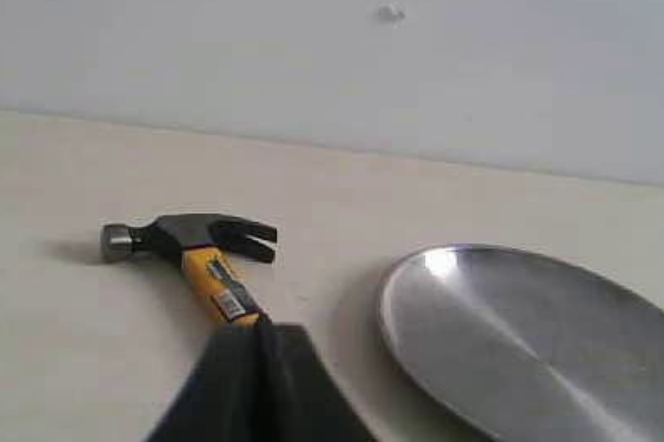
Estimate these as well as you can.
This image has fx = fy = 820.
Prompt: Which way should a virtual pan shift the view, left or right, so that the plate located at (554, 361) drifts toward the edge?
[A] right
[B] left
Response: [B] left

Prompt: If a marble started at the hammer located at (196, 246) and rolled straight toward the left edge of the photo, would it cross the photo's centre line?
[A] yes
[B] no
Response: [B] no

